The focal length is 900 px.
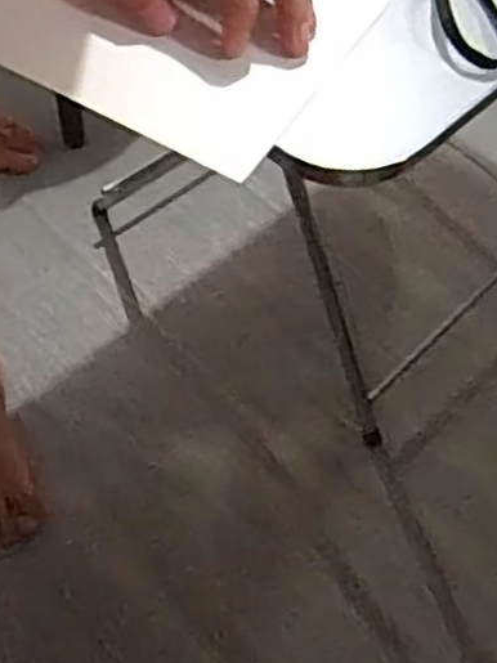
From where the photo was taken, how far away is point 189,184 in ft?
3.924

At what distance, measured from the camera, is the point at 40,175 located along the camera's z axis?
3.945 ft

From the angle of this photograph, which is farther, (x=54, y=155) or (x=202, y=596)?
(x=54, y=155)

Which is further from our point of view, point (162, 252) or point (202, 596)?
point (162, 252)

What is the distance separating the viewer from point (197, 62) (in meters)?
0.429

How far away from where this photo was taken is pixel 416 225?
1.195 metres

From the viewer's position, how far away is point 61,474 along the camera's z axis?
1.009 meters

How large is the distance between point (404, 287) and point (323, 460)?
26.5 centimetres

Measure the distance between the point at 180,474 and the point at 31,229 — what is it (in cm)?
39.0

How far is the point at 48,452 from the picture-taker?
40.03 inches

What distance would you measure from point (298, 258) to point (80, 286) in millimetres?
283

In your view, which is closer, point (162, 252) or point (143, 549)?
point (143, 549)

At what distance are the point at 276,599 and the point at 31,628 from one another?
249mm

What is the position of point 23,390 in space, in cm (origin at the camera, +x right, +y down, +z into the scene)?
(-26.1, 6.6, 104.3)

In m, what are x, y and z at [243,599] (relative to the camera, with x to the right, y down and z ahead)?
(-0.007, 0.267, 0.949)

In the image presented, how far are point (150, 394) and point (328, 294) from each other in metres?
0.266

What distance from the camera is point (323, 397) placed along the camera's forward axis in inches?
42.17

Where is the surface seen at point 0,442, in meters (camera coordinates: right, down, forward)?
(-0.265, 0.115, 0.961)

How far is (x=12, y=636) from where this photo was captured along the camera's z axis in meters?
0.930

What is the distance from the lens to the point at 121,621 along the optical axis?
948 millimetres

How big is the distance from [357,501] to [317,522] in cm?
5.2
